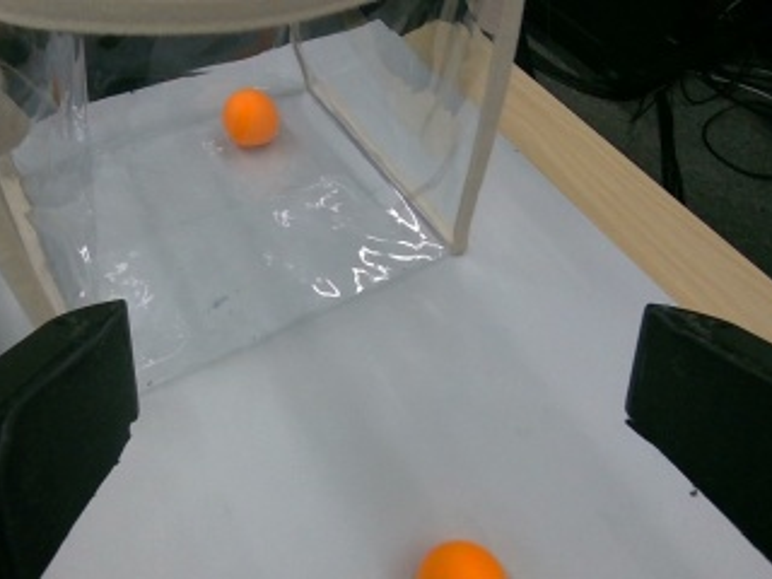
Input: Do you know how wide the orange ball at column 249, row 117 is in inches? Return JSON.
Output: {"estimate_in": 1.6}
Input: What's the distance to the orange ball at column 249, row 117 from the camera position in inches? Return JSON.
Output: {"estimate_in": 15.3}
